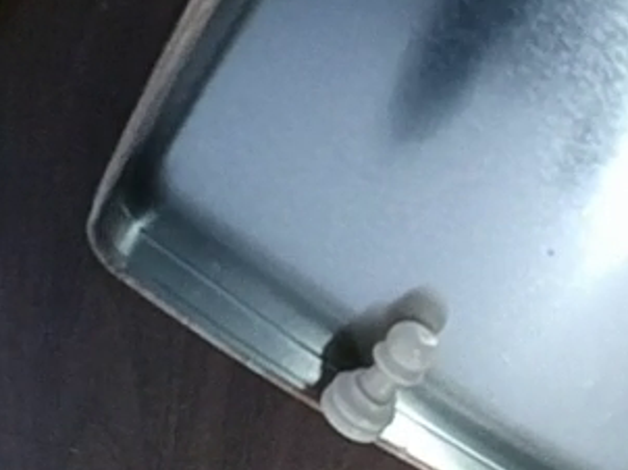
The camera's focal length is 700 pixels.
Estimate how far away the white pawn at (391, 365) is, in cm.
14.9
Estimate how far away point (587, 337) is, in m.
0.140
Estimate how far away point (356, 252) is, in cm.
14.2
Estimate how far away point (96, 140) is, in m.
0.145
